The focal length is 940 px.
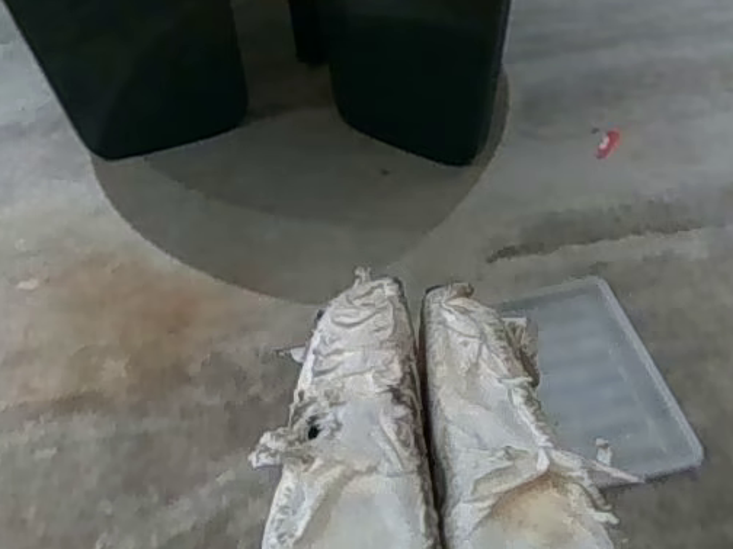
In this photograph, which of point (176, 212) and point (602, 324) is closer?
point (602, 324)

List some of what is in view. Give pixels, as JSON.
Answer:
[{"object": "flat ribbed clear lid", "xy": [599, 373]}]

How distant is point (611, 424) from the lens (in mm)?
924

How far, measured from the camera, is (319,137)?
53.92 inches

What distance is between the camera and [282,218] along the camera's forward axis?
123.2cm

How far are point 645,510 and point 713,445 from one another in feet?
0.353

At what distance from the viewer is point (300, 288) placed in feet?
3.683

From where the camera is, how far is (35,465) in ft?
3.107

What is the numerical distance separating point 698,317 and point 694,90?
0.482m

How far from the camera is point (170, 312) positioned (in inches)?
43.68

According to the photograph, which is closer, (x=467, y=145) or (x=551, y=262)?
(x=551, y=262)

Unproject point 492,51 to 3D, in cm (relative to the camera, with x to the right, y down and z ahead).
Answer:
(14.6, -26.2, 114.7)

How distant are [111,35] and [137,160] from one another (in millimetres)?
200

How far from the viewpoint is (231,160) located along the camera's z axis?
52.95 inches

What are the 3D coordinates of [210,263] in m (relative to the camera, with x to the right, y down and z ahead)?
(-0.200, -0.011, 1.176)

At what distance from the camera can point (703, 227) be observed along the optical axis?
1150 mm

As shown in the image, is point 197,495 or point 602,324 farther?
point 602,324

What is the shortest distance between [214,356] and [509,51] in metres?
0.755
